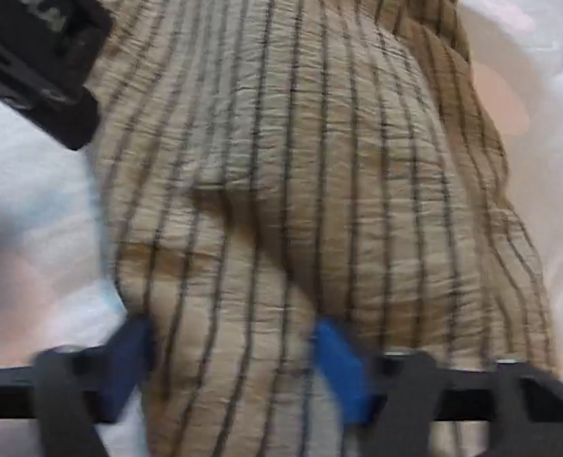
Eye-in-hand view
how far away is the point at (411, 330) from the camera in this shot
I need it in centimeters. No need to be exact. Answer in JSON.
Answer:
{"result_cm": 15}
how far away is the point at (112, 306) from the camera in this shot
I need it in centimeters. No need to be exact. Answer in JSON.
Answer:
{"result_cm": 14}
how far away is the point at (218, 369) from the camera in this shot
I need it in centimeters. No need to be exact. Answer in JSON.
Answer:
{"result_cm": 13}
